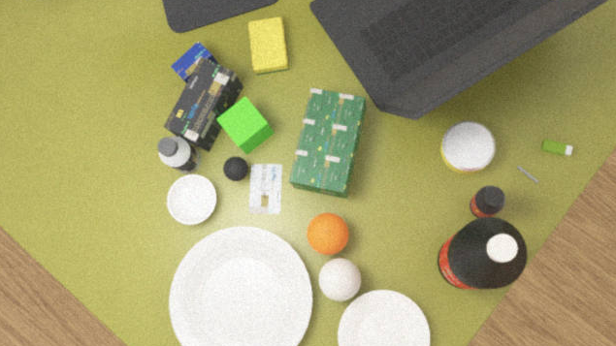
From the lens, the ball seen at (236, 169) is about 96.6 cm away.
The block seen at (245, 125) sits 95.8 cm from the camera.
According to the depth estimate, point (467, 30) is 99.2 cm from the camera.
